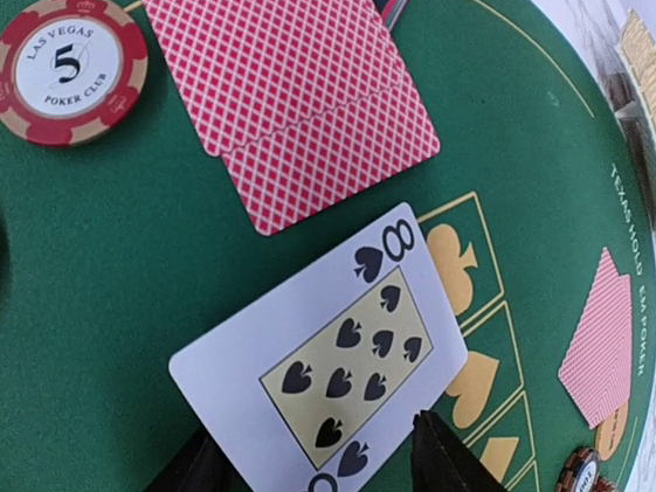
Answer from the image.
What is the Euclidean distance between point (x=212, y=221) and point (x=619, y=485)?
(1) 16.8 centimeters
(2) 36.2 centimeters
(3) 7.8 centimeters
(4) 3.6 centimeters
2
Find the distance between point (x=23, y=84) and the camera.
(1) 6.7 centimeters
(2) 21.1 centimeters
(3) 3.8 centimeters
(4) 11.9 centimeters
1
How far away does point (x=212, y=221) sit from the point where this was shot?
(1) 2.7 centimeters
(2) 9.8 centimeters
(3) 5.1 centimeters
2
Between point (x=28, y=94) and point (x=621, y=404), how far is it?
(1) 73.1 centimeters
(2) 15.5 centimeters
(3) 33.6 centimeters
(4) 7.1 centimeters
3
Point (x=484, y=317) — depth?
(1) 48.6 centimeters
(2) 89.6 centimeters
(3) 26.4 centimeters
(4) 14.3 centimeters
4
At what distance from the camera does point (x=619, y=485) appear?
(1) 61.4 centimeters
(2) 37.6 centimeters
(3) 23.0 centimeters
3
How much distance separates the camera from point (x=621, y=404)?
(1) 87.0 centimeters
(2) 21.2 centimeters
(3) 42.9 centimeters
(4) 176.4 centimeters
2
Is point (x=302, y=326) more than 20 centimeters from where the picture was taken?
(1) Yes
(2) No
2
